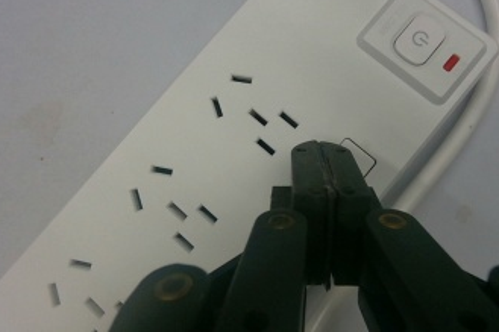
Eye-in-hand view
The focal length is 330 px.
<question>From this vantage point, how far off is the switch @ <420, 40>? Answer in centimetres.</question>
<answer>11.7 centimetres</answer>
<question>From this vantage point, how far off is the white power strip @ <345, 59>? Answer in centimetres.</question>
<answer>12.0 centimetres</answer>
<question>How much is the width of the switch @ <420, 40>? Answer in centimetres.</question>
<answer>1.7 centimetres</answer>
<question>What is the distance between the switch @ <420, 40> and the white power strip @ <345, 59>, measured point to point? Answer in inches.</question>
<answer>1.1 inches</answer>
